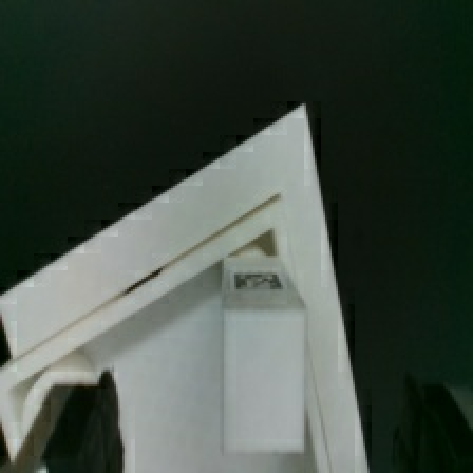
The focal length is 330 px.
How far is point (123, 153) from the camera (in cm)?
20.0
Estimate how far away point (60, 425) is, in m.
0.071
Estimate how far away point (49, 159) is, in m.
0.198
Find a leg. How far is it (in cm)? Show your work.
Pixel: (262, 370)
Edges: (224, 355), (305, 355)
Apparent span = 305 - 224 = 81 px
Physical span: about 2.8 cm
Depth = focal length * physical span / apparent span = 330 * 2.8 / 81 = 11.4 cm
